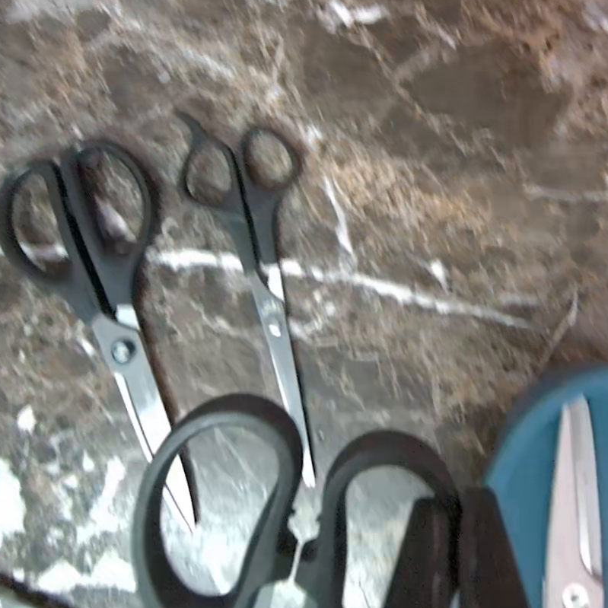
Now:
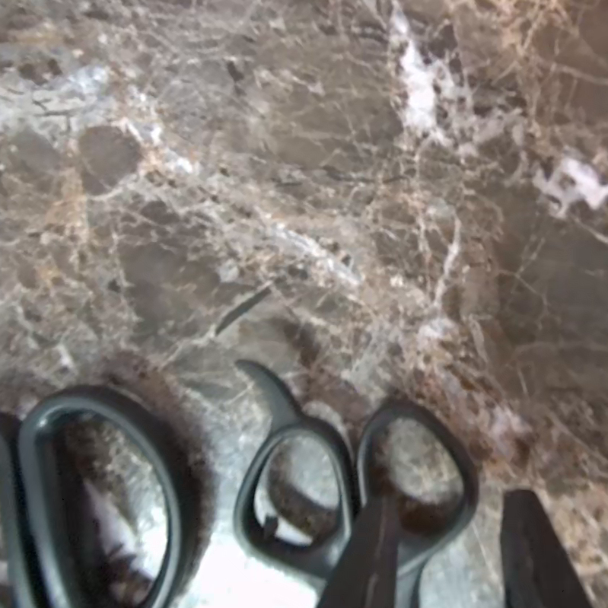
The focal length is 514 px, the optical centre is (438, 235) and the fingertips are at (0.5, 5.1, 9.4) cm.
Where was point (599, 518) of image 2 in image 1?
[363, 175]
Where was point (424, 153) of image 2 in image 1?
[262, 7]
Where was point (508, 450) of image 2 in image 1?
[316, 148]
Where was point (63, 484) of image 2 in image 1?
[85, 193]
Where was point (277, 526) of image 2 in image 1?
[201, 196]
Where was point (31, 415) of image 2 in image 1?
[64, 157]
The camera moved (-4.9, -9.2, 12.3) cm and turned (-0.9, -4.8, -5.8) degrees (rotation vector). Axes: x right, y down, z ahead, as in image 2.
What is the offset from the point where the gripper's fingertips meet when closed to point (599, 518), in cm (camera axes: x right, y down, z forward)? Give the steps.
Same point in image 1: (363, 175)
Lens distortion: small
Corrected for the turn = (363, 175) rotated by (0.9, 4.8, 5.8) degrees = (413, 162)
Shift in y = 162 − 518 = -356 px
Pixels from centre = 162 − 235 = -73 px
Depth = (focal length × move down − pixels from centre × move ahead) ÷ shift = (514 × (-9.2) − (-73) × 12.3) ÷ (-356) = (-4728.8 − (-897.9)) ÷ (-356) = -3830.9 ÷ (-356) = 10.8 cm
Right of the camera ≈ 3.4 cm
Down from the camera ≈ 5.6 cm
Offset = (right, down, depth) − fingertips = (3.4, 5.6, 10.8) − (0.5, 5.1, 9.4) = (2.9, 0.5, 1.4) cm
If I closed now, would that point be between the fingertips? maybe
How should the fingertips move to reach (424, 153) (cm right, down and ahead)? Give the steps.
Same point in image 1: (262, 7)
Lens distortion: small, but non-square pixels can throw off triangulation
Depth by eye ≈ 12.2 cm
Right of the camera = (x − centre x) × depth ÷ focal length = (424 − 438) × 12.2 ÷ 514 = -0.3 cm
Down from the camera = (y − centre y) × depth ÷ focal length = (153 − 235) × 12.2 ÷ 514 = -1.9 cm
Offset = (right, down, depth) − fingertips = (-0.3, -1.9, 12.2) − (0.5, 5.1, 9.4) = (-0.8, -7.0, 2.8) cm
If I closed now, would that point be between the fingertips? no
